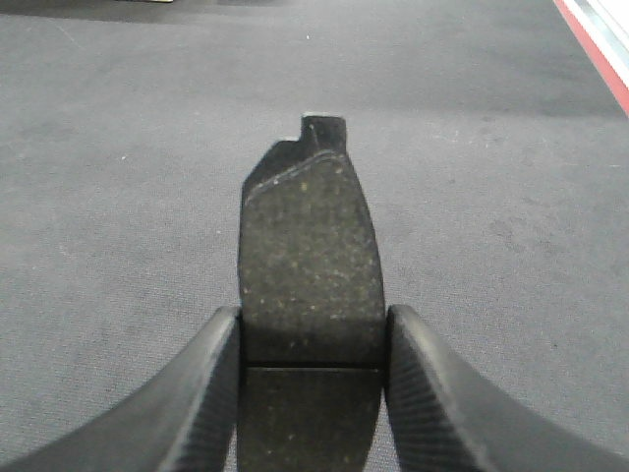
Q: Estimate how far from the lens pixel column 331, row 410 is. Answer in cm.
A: approximately 12.0 cm
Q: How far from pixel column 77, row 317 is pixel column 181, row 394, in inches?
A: approximately 14.5 in
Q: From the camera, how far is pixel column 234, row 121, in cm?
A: approximately 63.0 cm
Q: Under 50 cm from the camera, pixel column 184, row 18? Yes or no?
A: no
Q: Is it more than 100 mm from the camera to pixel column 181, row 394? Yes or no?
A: no
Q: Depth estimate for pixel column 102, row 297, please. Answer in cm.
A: approximately 41.4 cm
